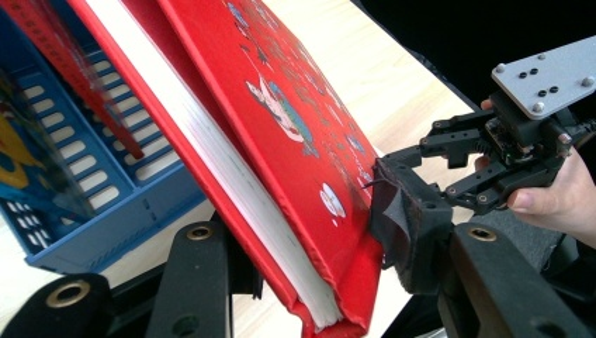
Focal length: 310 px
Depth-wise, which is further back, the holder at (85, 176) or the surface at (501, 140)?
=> The holder at (85, 176).
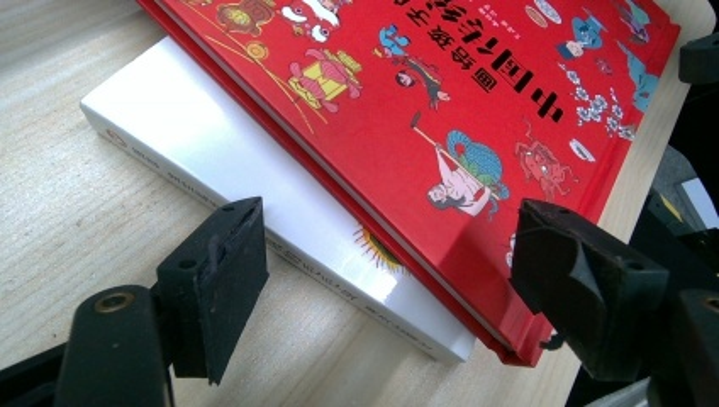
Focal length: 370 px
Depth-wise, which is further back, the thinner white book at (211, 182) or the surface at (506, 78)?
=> The surface at (506, 78).
